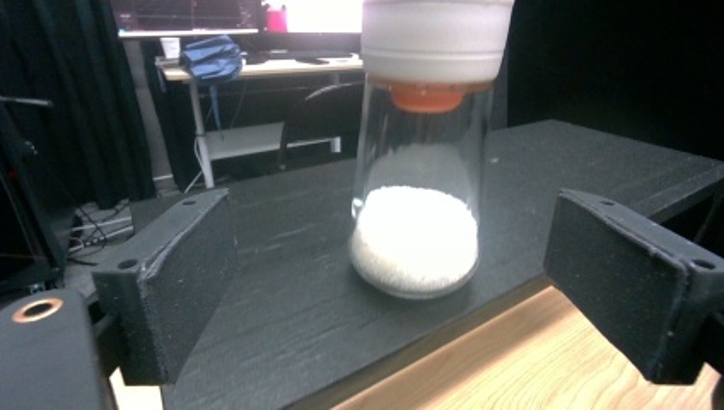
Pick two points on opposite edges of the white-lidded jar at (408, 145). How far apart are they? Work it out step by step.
True size ≈ 4.7 cm
Endpoints: (359, 143), (481, 150)
Size in the image = √((481 - 359)² + (150 - 143)²) = 122 px
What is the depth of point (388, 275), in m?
0.152
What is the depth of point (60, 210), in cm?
157.3
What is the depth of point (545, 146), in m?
0.351
